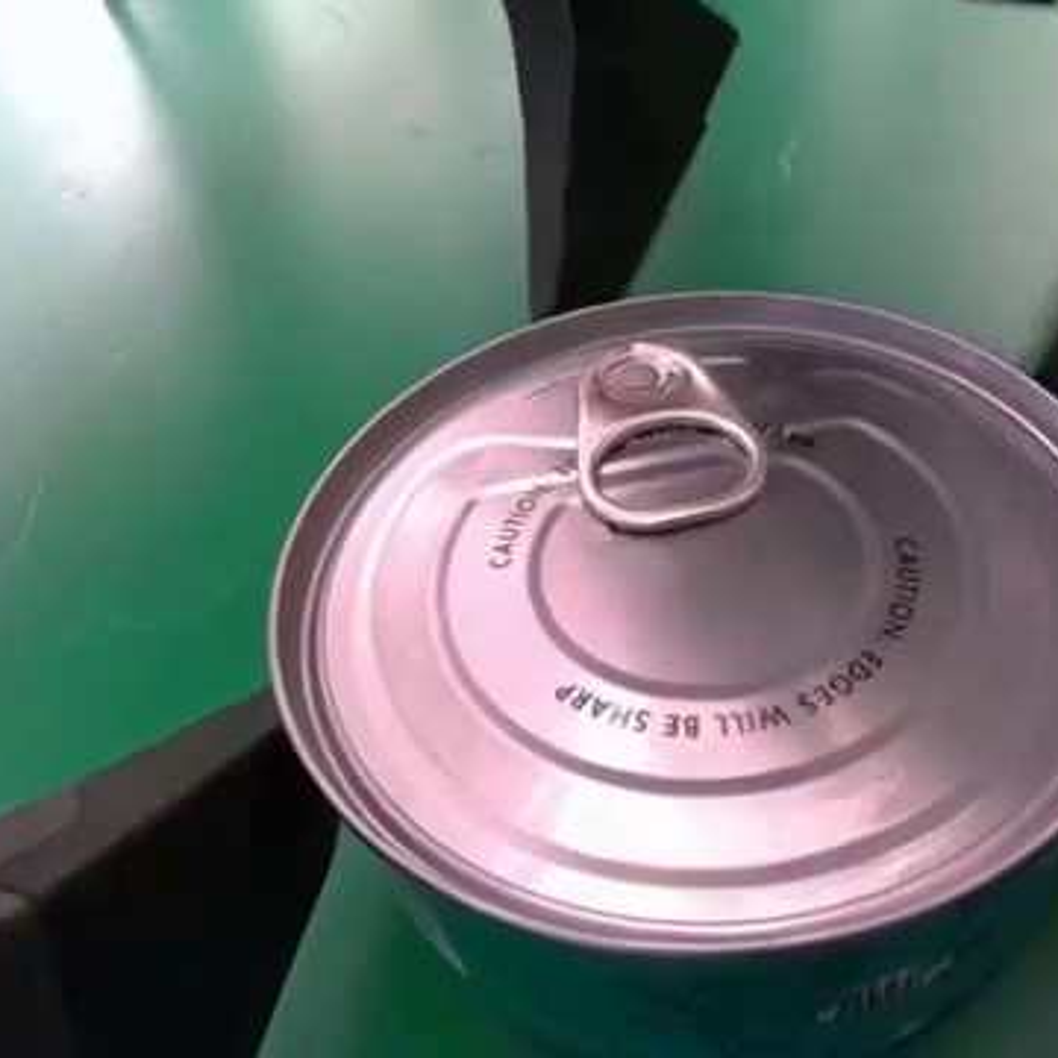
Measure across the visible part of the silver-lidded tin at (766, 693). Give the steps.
Real size ~ 7.6 cm
Edge pixels: (336, 461), (1052, 848)
Apparent size = sqrt((1052 - 336)**2 + (848 - 461)**2) = 814 px
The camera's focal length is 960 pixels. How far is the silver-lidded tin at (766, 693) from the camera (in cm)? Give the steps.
Depth = focal length * real size / apparent size = 960 * 7.6 / 814 = 9.0 cm
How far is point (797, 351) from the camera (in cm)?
10.7
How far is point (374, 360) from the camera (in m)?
0.181
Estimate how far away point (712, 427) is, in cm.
9.8
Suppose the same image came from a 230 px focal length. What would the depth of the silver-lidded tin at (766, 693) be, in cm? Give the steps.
Depth = focal length * real size / apparent size = 230 * 7.6 / 814 = 2.1 cm
